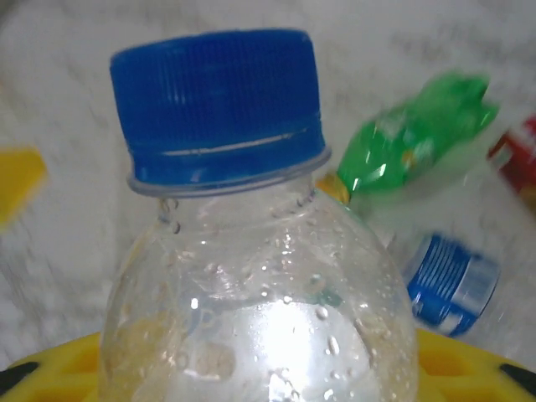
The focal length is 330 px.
(1) If a reach ended at the green bottle at (400, 142) instead of the blue cap at (219, 109), which way must the arm go to fix it, left or right?
A) right
B) left
Solution: B
(2) If the wrist rolled 180 degrees so the camera is upside down, would the blue cap at (219, 109) show up to the left or right of the green bottle at (400, 142)?
A) right
B) left
Solution: A
(3) Would the blue cap at (219, 109) need a longer hook than the green bottle at (400, 142) to pull it in to the camera?
A) no
B) yes
Solution: A
